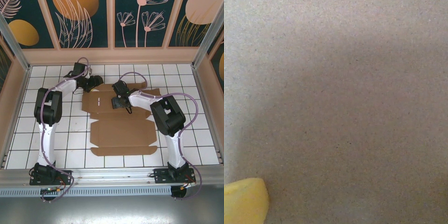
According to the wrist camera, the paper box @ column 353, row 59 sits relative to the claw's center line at 4.3cm up.
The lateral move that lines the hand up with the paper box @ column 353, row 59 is 0.2cm left.
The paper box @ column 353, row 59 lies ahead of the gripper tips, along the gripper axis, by 2.5cm.
